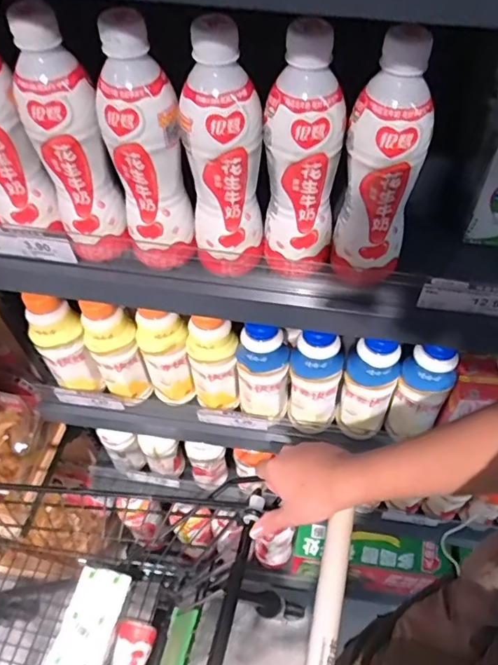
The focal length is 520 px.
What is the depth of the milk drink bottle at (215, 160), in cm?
42.7
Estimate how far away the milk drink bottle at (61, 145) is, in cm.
43.2
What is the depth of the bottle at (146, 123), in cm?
42.5
